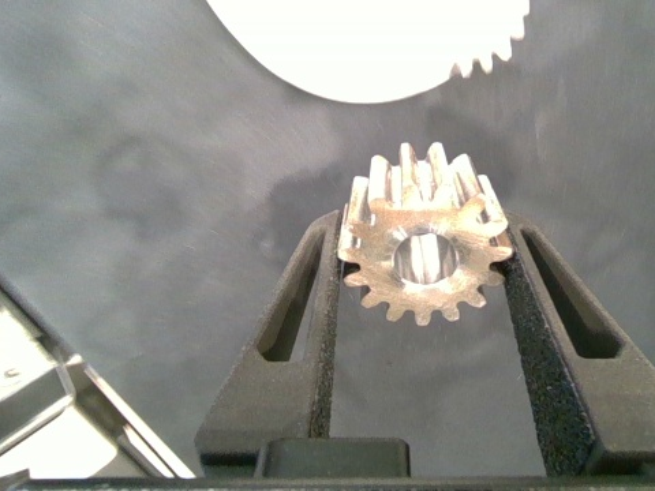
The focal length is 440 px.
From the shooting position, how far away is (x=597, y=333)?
7.7cm

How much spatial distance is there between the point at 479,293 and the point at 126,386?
0.248 m

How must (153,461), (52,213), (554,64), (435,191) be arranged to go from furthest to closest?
(153,461) → (52,213) → (554,64) → (435,191)

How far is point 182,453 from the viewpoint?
0.299 meters

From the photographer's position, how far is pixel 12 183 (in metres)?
0.240

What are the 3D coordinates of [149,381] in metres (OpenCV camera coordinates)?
(-0.106, 0.082, 0.279)

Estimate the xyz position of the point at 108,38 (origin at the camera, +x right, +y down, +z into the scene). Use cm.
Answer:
(-9.6, -9.2, 20.8)

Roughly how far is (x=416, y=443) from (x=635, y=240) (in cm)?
17.5

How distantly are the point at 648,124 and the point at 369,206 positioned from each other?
0.170 m

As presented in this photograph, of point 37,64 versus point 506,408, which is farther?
point 506,408

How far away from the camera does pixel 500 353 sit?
9.59 inches

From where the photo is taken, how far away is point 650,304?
221mm

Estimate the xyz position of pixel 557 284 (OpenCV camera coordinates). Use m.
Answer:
(0.049, 0.008, 0.089)

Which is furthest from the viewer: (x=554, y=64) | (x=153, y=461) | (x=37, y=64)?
(x=153, y=461)

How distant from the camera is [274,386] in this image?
0.072m

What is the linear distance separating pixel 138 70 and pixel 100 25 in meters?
0.023

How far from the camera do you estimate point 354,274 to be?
0.108m

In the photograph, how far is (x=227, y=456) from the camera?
0.212 feet

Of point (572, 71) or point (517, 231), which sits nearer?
point (517, 231)

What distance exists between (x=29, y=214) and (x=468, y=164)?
23.2 centimetres

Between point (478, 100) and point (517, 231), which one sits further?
point (478, 100)

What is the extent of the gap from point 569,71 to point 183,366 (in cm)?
25.8

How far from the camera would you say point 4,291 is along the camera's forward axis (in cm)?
35.3
